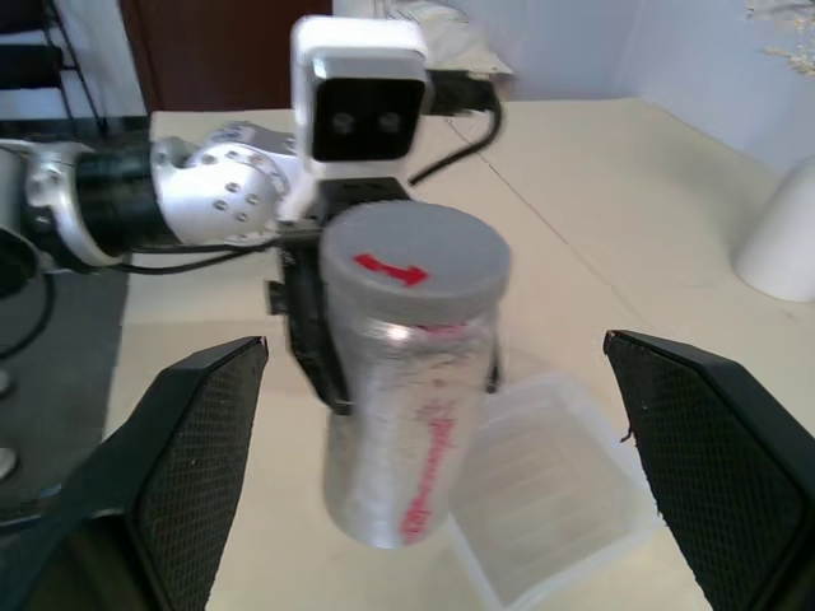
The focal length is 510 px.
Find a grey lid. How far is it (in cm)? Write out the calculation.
Position in the image: (403, 261)
Endpoints: (321, 262), (510, 262)
Apparent size = 510 - 321 = 189 px
Real size ≈ 4.5 cm
Distance from the camera = focal length · real size / apparent size = 510 · 4.5 / 189 = 12.1 cm
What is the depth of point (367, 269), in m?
0.12
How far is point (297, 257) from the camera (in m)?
0.17
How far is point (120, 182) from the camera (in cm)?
25.2
